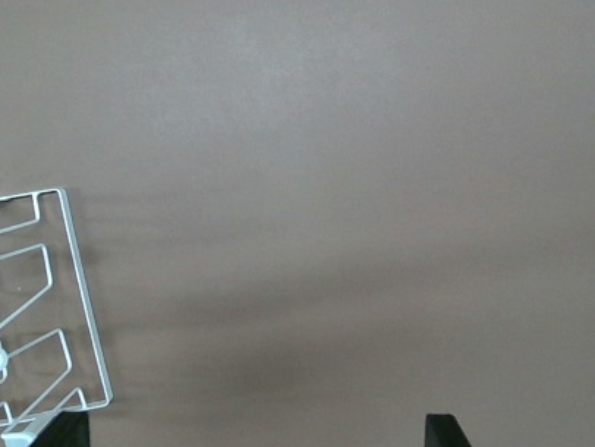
Q1. Depth estimate for the spot at (526, 216), please. Tell me briefly.
A1. 57.0 cm from the camera.

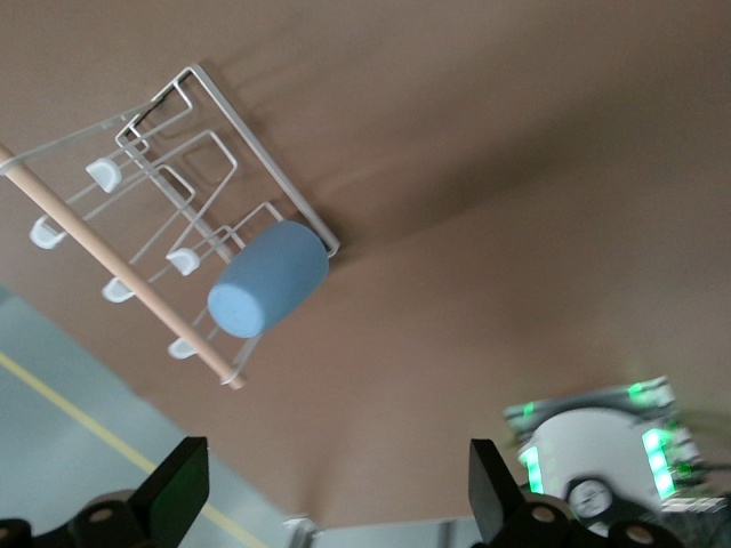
Q2. Depth estimate for the rack at (195, 148), please. Tell me briefly.
A2. 45.5 cm from the camera.

